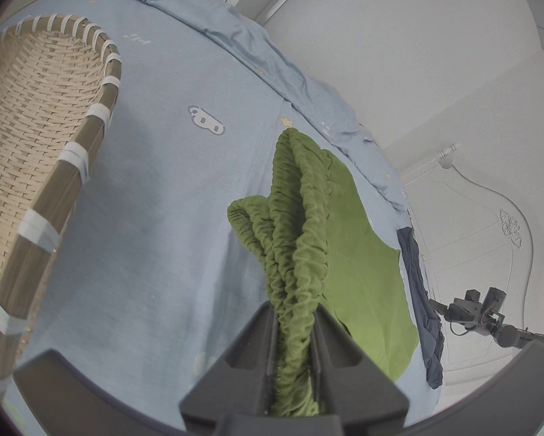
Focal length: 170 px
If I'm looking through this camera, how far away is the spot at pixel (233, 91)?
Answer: 25.9 centimeters
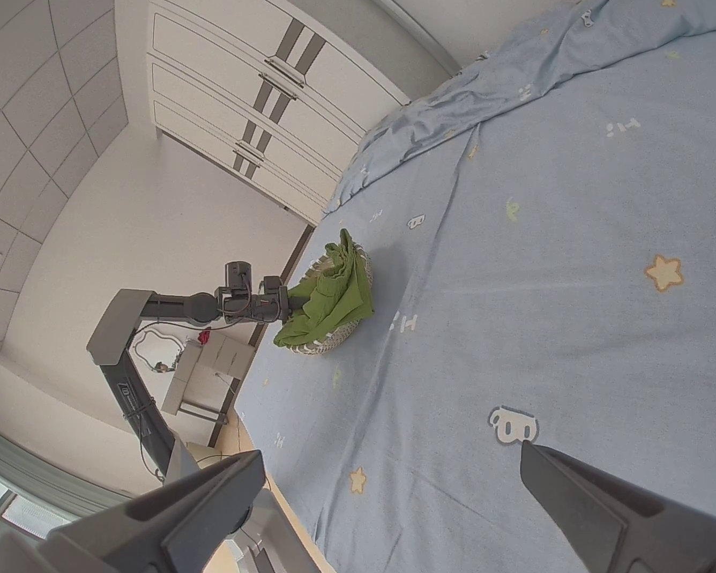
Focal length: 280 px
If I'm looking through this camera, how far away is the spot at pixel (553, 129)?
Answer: 36.0 centimeters
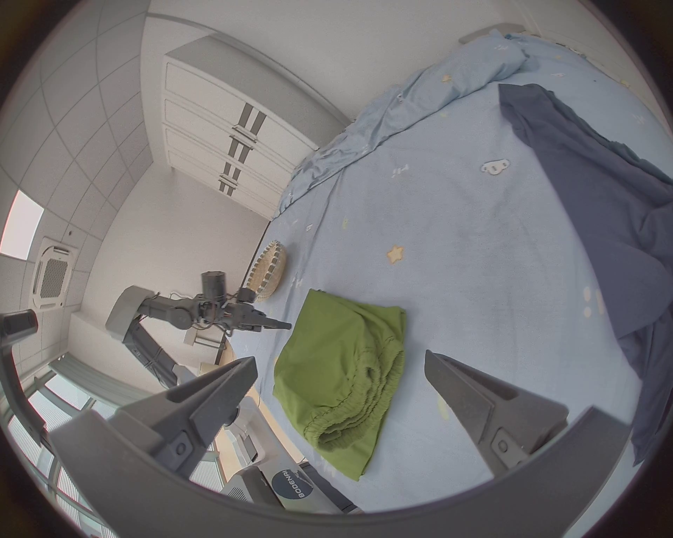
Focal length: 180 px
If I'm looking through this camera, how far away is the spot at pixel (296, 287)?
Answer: 55.7 centimeters
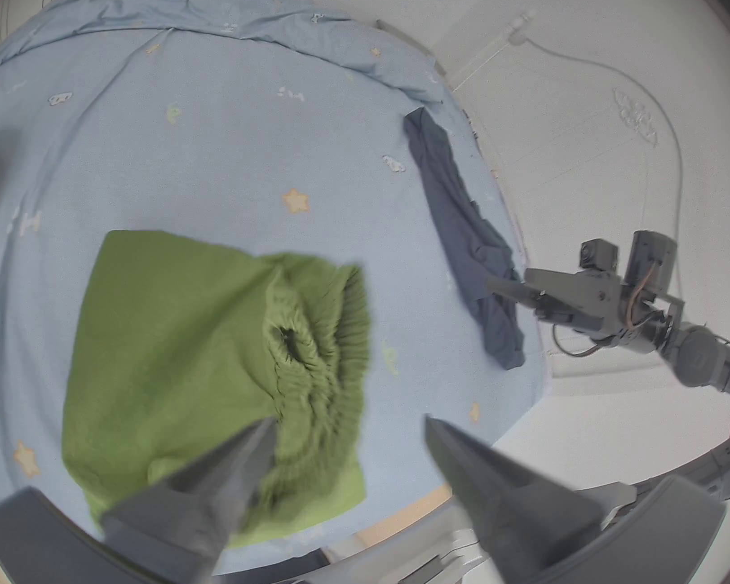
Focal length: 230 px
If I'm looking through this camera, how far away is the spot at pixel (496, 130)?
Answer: 75.8 centimeters
